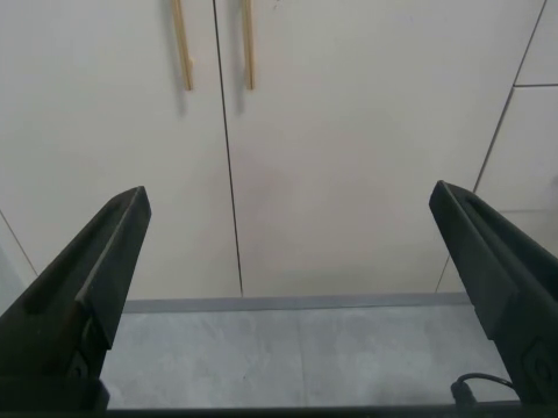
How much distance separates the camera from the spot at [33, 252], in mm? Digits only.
694
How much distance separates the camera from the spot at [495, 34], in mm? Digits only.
502
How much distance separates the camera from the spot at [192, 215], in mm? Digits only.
661
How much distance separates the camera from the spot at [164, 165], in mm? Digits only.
597
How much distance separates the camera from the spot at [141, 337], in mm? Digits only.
833
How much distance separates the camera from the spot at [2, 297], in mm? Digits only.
677
